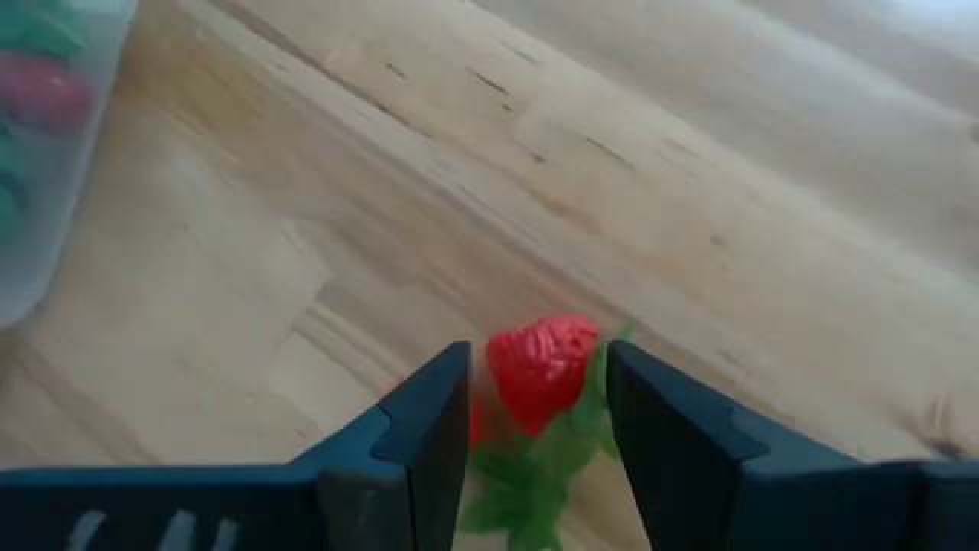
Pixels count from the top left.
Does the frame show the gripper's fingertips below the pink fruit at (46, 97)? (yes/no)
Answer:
Yes.
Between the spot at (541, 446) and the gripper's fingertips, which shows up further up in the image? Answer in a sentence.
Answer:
The gripper's fingertips are further up in the image.
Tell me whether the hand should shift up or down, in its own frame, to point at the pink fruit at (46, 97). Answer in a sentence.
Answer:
To aim directly at the pink fruit at (46, 97), the end effector must shift, in its own frame, up.
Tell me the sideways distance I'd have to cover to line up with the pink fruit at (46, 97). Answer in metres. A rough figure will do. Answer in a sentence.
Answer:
I need to move sideways to line up with the pink fruit at (46, 97), and the move is 0.15 metres left.
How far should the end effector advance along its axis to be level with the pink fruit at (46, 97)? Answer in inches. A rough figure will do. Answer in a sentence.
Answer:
Only counting the approach direction, the pink fruit at (46, 97) is forward of the fingertip plane by 3 inches.
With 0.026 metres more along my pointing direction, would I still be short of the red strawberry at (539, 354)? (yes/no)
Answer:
no
